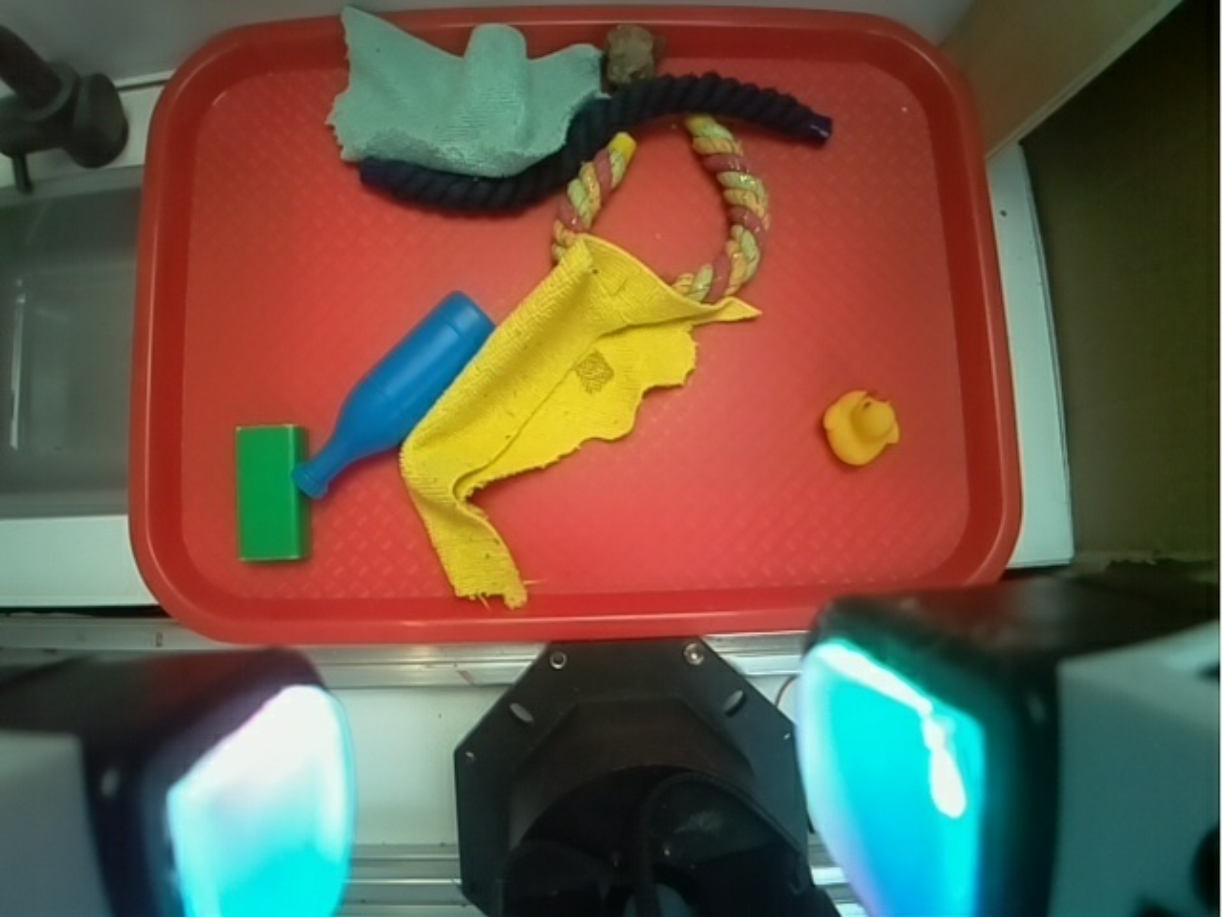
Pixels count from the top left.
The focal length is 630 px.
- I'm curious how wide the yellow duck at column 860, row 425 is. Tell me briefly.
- 3.2 centimeters or so.
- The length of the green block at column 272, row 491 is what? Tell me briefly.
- Probably 5.9 centimeters.
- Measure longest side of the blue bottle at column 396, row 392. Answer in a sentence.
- It's about 11.0 centimeters long.
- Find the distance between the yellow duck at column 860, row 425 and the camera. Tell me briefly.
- 28.1 centimeters from the camera.
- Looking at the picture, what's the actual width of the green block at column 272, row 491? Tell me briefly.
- 2.8 centimeters
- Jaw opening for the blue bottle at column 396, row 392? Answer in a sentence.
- I'd say 3.0 centimeters.
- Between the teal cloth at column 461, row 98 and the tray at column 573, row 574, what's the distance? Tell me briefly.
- Looks like 22.3 centimeters.
